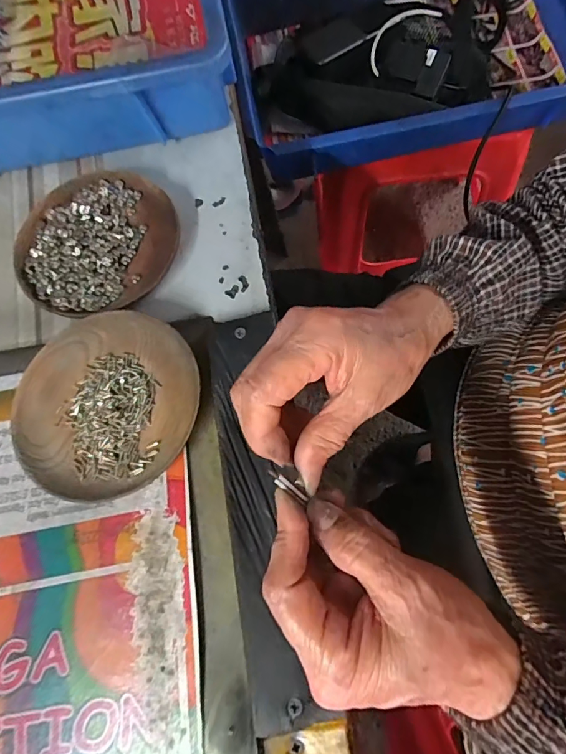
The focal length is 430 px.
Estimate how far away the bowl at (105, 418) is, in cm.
27.5
